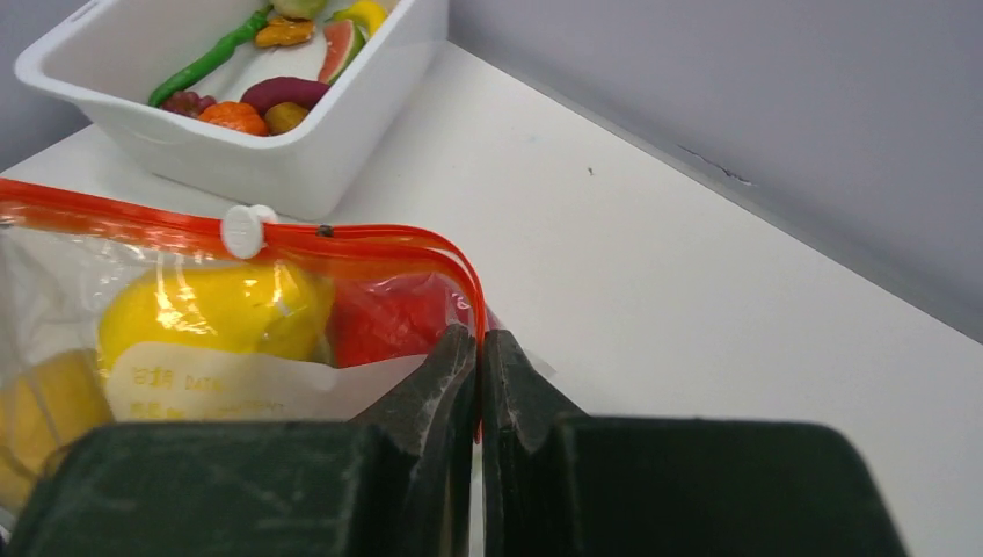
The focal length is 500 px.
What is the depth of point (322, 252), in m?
0.162
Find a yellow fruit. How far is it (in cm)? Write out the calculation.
Position in the image: (244, 308)
Endpoints: (99, 325), (331, 305)
Size in the image = sqrt((331 - 99)^2 + (325 - 305)^2) = 233 px
Real size ≈ 7.0 cm
Depth = focal length * real size / size in the image = 500 * 7.0 / 233 = 15.0 cm
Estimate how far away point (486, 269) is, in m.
0.523
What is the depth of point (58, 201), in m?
0.145
